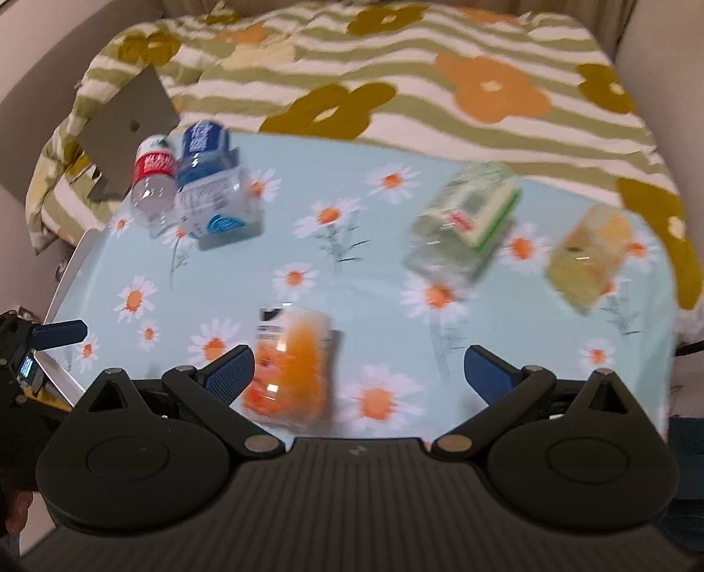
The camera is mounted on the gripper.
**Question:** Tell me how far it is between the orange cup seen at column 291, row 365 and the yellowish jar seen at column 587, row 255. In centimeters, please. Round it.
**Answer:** roughly 23 cm

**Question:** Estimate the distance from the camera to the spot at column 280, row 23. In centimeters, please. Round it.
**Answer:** roughly 88 cm

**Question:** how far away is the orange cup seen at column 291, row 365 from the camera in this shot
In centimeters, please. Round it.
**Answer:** roughly 21 cm

